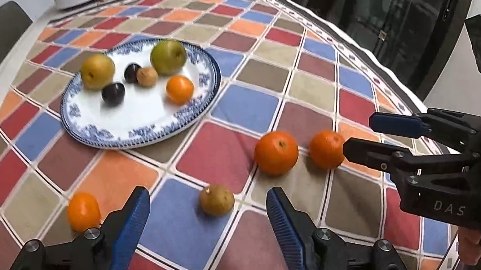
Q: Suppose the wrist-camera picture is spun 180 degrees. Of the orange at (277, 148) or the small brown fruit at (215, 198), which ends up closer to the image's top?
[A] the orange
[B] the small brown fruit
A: [B]
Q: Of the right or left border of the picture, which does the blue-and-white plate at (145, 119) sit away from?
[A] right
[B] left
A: [A]
